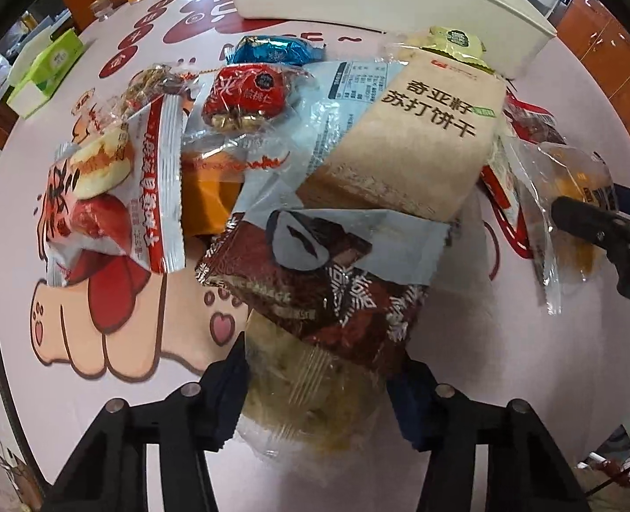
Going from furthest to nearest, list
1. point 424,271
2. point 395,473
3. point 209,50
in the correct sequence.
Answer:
point 209,50 > point 395,473 > point 424,271

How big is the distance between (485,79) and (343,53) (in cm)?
12.1

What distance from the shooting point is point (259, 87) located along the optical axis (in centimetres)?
10.9

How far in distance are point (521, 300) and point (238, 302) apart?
6.44 inches

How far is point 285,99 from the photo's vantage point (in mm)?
119

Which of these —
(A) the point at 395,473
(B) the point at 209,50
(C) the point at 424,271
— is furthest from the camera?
(B) the point at 209,50

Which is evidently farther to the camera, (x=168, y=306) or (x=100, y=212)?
(x=168, y=306)

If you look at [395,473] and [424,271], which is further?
[395,473]

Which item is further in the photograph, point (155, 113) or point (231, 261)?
point (155, 113)

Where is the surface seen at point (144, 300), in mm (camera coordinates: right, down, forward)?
(-96, 24, 130)

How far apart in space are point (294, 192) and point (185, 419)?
0.085 meters

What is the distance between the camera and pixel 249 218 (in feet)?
0.284

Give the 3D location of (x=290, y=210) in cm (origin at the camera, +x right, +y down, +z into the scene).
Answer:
(-0.8, -1.5, 8.8)

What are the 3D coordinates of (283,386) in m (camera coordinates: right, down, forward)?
(-0.012, 0.049, 0.093)

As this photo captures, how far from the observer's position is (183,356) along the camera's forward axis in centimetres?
12.3

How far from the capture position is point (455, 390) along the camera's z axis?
0.071 metres

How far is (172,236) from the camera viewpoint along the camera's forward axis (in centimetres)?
10.8

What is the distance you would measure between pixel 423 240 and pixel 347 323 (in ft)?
0.120

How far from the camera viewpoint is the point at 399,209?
0.092m

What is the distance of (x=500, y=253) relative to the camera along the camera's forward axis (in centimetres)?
13.6

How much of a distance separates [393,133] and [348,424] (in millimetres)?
119

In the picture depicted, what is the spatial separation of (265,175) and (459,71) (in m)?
0.122

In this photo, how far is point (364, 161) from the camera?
3.97 inches
